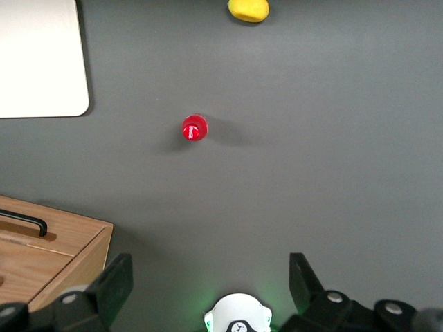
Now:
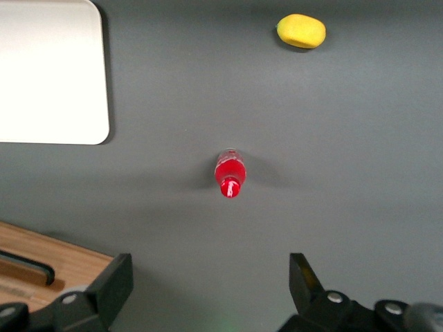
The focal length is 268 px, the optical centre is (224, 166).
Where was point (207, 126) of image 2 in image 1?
[175, 94]
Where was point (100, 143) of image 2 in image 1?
[82, 114]
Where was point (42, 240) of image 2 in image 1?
[34, 207]
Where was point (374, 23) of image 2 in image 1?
out of view
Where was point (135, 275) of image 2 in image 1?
[120, 235]
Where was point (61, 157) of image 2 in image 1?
[47, 129]
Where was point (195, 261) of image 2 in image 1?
[173, 218]
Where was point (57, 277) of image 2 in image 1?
[49, 231]
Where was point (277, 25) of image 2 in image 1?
[228, 3]
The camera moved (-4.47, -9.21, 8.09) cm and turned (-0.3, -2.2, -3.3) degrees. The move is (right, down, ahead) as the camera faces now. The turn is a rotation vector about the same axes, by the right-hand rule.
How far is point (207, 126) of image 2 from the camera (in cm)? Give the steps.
In image 1: (175, 94)
Lens distortion: small
Corrected for the turn = (175, 94) rotated by (0.3, 2.2, 3.3) degrees = (190, 91)
Shift in y = 91 - 126 = -35 px
Pixels from centre = 91 - 166 = -75 px
Depth = (focal length * move down - pixels from centre * move ahead) / shift = (268 * (-9.21) - (-75) * 8.09) / (-35) = (-2468.28 - (-606.75)) / (-35) = -1861.53 / (-35) = 53.2 cm
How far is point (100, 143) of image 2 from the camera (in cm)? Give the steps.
In image 1: (82, 114)
Lens distortion: small
Corrected for the turn = (82, 114) rotated by (0.3, 2.2, 3.3) degrees = (98, 106)
Shift in y = 106 - 143 = -37 px
Pixels from centre = 106 - 166 = -60 px
Depth = (focal length * move down - pixels from centre * move ahead) / shift = (268 * (-9.21) - (-60) * 8.09) / (-37) = (-2468.28 - (-485.4)) / (-37) = -1982.88 / (-37) = 53.6 cm
